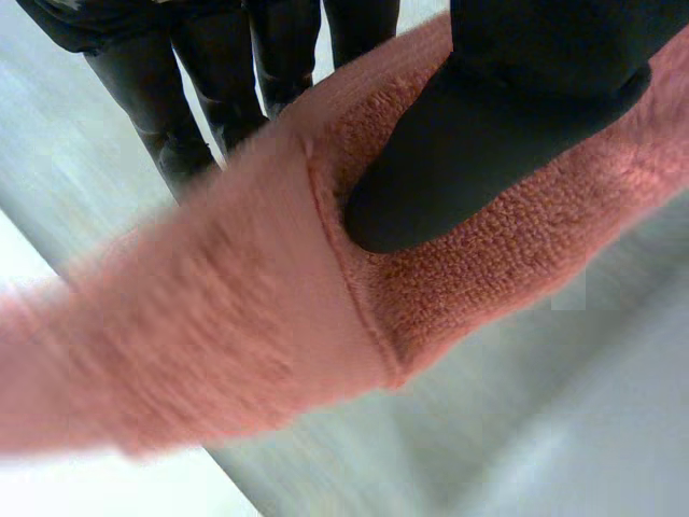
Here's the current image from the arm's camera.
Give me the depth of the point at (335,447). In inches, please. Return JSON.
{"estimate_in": 22}
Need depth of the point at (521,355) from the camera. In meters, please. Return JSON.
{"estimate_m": 0.56}
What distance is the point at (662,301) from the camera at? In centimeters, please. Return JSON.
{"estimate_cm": 53}
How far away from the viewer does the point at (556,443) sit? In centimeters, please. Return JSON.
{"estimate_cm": 48}
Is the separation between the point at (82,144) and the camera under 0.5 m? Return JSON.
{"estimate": false}
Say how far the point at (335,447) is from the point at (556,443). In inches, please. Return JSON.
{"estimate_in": 11}
